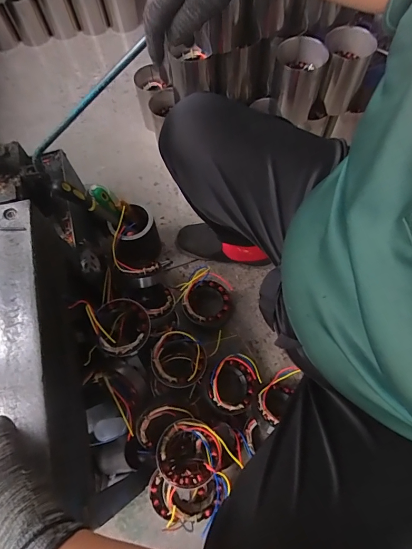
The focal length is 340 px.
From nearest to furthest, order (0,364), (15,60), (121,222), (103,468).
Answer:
(0,364) < (103,468) < (121,222) < (15,60)

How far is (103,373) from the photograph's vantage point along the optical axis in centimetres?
67.5

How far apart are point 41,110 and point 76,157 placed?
0.313 meters

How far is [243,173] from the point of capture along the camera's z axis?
469 millimetres

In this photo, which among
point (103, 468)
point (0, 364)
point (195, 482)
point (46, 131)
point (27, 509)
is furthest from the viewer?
point (46, 131)

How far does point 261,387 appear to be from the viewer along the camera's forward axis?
0.752m

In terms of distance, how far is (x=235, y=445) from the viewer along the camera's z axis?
0.734 m

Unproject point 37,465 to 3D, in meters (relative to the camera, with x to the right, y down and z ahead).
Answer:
(-0.149, 0.169, 0.302)

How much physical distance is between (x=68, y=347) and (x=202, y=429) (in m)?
0.328

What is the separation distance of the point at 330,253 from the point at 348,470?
22.3 centimetres

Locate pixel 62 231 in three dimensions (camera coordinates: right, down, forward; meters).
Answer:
(-0.296, -0.089, 0.707)

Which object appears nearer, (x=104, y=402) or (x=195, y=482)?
(x=195, y=482)

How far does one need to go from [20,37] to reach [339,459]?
1.788 meters

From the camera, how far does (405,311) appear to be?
0.901ft

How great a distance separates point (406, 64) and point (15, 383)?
517mm

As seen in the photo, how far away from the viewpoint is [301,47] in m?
0.849

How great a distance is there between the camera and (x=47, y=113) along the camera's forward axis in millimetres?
1245

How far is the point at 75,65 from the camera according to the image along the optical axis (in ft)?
4.353

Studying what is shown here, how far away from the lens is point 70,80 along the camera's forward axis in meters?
1.299

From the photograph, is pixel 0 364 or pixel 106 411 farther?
pixel 106 411

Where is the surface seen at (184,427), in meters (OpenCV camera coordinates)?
(-0.041, 0.293, 0.656)

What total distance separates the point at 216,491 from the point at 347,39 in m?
1.128

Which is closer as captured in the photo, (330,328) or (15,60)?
(330,328)
